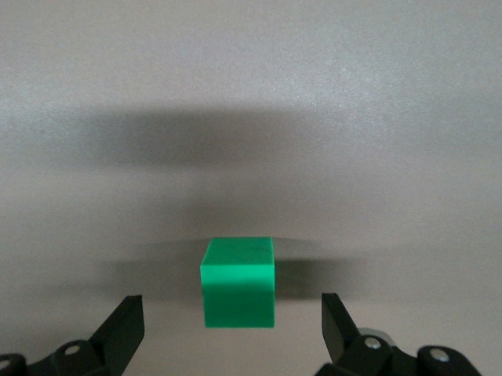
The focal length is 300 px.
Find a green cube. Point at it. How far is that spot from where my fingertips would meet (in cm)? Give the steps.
Where the fingertips would meet: at (232, 299), depth ≈ 16.4 cm
Green cube: at (238, 268), depth ≈ 14.1 cm
Forward = object depth - fingertip depth = 14.1 - 16.4 = -2.3 cm
Right of the fingertips ≈ 0.4 cm
Down from the fingertips ≈ -2.3 cm
Total distance = √(forward² + right² + down²) = √((-2.3)² + 0.4² + (-2.3)²) = 3.3 cm
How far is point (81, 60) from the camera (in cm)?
15.4
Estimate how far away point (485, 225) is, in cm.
16.8
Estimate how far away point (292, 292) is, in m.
0.182
